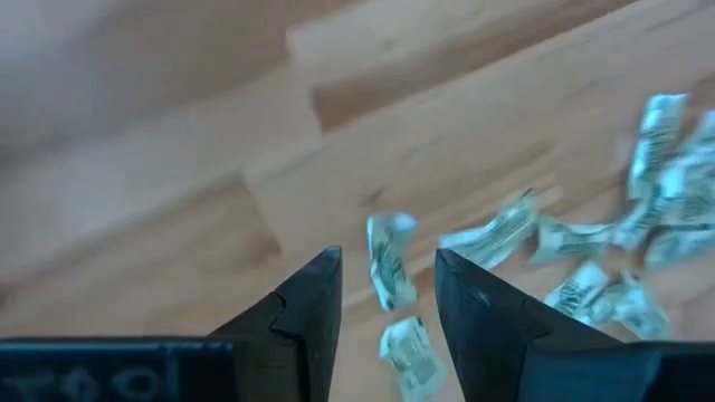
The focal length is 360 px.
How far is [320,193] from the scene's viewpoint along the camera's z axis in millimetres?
168

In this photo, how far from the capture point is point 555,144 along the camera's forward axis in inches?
7.66

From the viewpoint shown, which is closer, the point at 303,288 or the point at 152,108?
the point at 303,288

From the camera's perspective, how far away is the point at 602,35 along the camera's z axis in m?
0.182

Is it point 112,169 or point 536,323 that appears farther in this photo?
point 112,169

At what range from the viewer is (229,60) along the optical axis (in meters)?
0.141

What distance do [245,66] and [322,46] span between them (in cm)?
3.2

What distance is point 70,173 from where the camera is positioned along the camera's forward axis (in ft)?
0.453

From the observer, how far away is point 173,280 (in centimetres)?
16.2

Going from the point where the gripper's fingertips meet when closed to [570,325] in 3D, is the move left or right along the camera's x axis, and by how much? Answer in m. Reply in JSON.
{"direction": "right", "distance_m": 0.026}

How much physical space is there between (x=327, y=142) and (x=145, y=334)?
12.2cm

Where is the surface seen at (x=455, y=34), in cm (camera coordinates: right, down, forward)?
(4.3, -7.6, 16.1)

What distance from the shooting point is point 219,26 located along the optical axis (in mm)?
136

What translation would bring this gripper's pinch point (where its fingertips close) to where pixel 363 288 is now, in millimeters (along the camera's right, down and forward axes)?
(-8, 25, 80)

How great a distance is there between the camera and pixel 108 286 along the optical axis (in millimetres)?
155

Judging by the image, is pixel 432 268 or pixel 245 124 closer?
pixel 245 124

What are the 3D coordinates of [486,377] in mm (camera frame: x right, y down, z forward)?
(26, 35, 73)

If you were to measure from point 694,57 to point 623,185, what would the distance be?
0.257 ft

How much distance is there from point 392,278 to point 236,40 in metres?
0.133

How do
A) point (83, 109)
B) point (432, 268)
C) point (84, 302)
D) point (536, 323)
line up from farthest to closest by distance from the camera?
point (432, 268) > point (84, 302) > point (83, 109) > point (536, 323)

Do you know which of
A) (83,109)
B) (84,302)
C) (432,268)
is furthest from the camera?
(432,268)

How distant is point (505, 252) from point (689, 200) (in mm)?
129

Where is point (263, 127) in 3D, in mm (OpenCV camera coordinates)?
(-41, -32, 152)

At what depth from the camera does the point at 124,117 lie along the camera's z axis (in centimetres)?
13.7

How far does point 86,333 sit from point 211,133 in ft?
0.347

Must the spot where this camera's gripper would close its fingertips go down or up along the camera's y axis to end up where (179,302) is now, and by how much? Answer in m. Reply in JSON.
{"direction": "down", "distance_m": 0.026}

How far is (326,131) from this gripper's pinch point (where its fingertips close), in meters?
0.076
